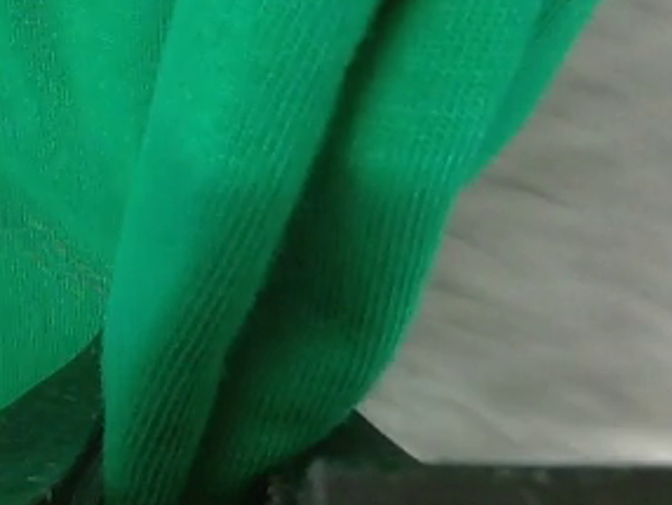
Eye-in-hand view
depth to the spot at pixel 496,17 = 8.2 cm
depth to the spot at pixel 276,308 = 8.8 cm
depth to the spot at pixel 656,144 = 12.4 cm
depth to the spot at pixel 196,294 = 8.2 cm
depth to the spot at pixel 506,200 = 13.4 cm
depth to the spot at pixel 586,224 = 13.3 cm
